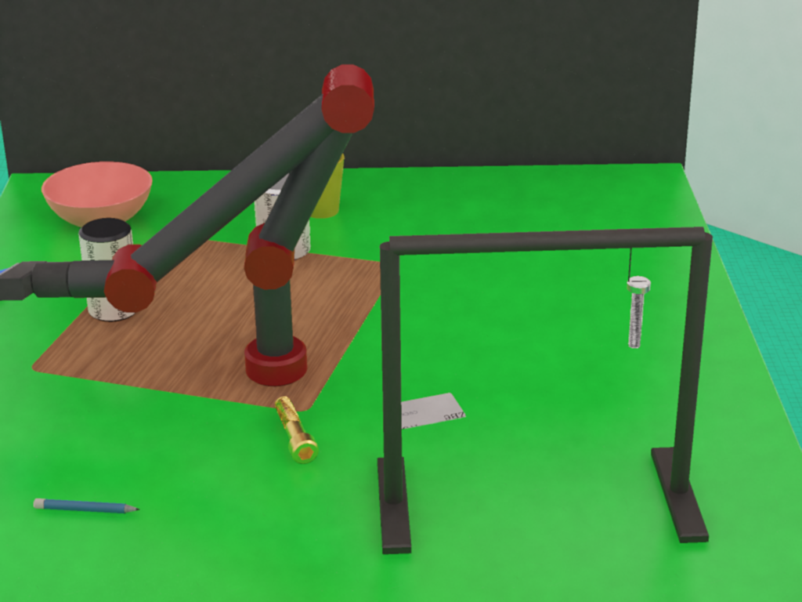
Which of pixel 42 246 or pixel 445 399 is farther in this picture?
pixel 42 246

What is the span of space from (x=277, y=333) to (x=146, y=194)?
19.11 inches

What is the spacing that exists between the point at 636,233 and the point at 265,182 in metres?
0.45

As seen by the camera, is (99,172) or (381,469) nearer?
(381,469)

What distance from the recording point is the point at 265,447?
1.76 metres

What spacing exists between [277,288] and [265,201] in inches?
12.40

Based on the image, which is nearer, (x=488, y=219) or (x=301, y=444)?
(x=301, y=444)

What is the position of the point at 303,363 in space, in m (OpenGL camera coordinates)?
(-0.118, -0.075, -1.881)

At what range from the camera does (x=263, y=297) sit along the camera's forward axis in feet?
6.00

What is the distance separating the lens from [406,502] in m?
1.65

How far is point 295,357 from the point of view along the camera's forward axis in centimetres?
186.7

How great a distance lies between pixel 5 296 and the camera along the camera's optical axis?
70.08 inches

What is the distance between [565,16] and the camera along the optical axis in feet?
7.67

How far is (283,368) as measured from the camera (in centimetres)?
185.9

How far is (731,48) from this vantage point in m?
4.00

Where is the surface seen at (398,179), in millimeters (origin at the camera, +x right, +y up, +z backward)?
(-4, 186, -2391)

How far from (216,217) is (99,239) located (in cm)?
26.6
